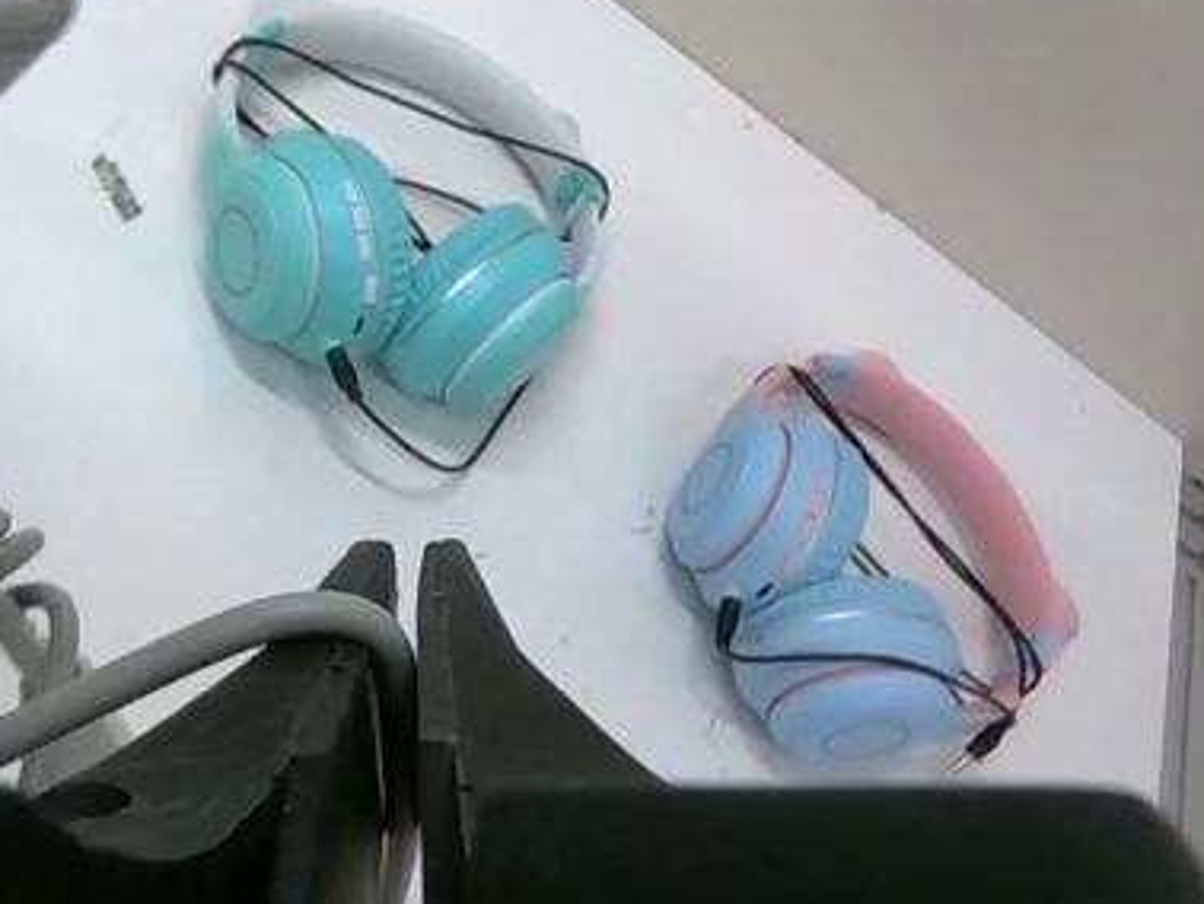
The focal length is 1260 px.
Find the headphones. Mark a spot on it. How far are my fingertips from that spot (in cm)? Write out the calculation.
Where the fingertips would meet: at (405, 565), depth: about 14.9 cm
Headphones: at (855, 676), depth: about 45.8 cm
Forward = object depth - fingertip depth = 45.8 - 14.9 = 30.9 cm
Right of the fingertips: about 15.3 cm
Down from the fingertips: about 8.1 cm
Straight-line distance = sqrt(forward^2 + right^2 + down^2) = sqrt(30.9^2 + 15.3^2 + 8.1^2) = 35.4 cm
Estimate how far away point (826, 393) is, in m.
0.589
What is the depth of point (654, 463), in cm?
55.2
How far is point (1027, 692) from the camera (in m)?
0.530
